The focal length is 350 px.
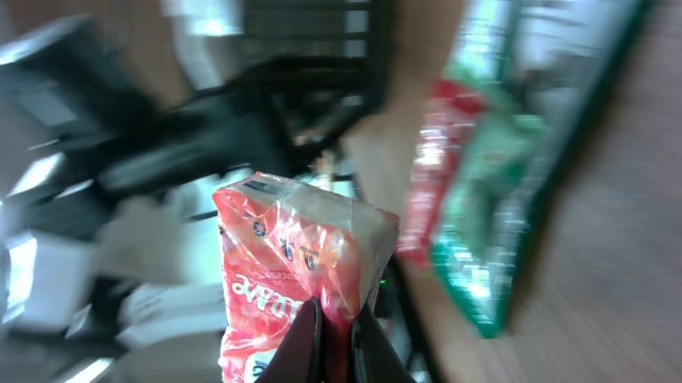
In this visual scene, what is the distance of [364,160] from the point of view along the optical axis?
0.699 m

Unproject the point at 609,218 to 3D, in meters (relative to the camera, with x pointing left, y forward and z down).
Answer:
(-0.130, 0.164, 0.013)

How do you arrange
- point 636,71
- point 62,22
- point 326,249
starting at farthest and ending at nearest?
1. point 62,22
2. point 636,71
3. point 326,249

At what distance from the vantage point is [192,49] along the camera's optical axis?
21.4 cm

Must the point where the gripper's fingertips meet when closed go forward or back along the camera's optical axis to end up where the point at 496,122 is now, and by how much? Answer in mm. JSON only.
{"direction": "forward", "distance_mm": 92}

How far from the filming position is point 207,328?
1.359 feet

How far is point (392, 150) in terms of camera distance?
1.678 feet

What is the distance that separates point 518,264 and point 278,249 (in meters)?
0.191

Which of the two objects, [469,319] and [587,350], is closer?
[587,350]

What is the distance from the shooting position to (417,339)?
1.312 feet

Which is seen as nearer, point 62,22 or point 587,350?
point 587,350

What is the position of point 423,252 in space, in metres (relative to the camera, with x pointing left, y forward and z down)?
(-0.068, 0.273, 0.049)

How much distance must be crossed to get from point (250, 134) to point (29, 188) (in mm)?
173

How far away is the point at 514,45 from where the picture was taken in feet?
0.677

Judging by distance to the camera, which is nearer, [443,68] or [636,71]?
[636,71]

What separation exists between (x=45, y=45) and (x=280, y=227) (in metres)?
0.195

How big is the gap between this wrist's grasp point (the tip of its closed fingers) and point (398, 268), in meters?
0.405

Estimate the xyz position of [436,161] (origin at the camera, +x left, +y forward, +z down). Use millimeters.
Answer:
(-64, 223, -19)

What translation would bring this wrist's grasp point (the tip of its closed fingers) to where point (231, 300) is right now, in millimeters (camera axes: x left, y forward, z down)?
(31, 8, -2)

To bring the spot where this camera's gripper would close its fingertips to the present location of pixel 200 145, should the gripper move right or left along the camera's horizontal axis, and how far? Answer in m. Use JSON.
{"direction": "left", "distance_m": 0.090}

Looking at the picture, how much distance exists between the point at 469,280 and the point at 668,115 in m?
0.175

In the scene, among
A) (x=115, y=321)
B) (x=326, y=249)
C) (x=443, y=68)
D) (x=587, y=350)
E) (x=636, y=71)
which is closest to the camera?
(x=326, y=249)

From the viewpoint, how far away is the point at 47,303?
327mm

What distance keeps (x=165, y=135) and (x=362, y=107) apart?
13.6 cm

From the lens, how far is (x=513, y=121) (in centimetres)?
18.5

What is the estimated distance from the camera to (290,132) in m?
0.199

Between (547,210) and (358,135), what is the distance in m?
0.576
